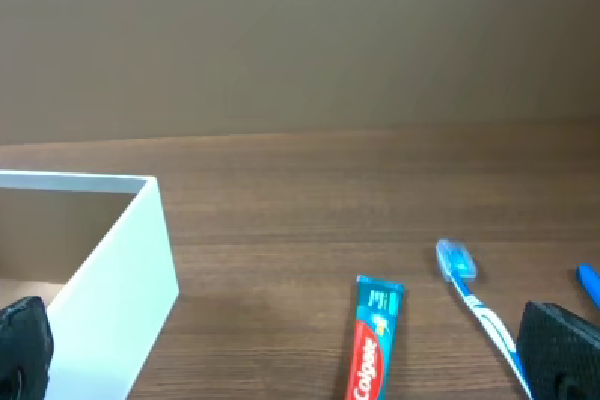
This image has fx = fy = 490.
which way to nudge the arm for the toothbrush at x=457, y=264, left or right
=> Right
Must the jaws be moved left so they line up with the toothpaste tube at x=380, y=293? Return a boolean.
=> False
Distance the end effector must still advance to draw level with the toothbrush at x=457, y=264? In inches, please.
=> Approx. 9.0 in
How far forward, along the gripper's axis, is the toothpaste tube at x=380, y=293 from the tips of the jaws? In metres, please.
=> Approx. 0.201 m
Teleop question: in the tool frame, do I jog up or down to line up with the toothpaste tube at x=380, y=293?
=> Down
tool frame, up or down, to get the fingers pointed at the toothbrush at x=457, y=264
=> Down
